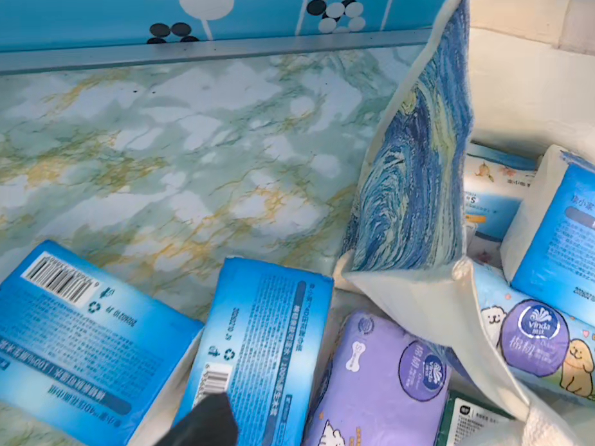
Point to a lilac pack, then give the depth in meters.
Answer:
(368, 424), 0.360 meters

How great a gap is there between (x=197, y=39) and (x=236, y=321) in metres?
0.334

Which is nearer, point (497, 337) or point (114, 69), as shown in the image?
point (497, 337)

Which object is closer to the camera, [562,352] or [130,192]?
[562,352]

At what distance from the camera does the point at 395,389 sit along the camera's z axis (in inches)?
14.51

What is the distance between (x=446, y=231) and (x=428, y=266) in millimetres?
28

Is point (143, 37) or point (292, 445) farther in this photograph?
point (143, 37)

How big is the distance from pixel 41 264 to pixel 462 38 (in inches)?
12.86

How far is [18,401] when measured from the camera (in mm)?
346

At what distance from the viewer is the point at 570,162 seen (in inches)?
9.76

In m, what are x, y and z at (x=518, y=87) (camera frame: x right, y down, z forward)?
(0.154, -0.089, 0.270)

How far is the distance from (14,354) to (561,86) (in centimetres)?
41.0

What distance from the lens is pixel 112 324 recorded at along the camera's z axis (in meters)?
0.362

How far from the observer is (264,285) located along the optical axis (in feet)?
1.229

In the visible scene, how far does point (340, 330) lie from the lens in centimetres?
40.9

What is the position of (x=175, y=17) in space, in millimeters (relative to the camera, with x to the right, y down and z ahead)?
(-128, -215, 509)

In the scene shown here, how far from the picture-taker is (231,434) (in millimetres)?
121

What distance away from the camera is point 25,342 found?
355 mm
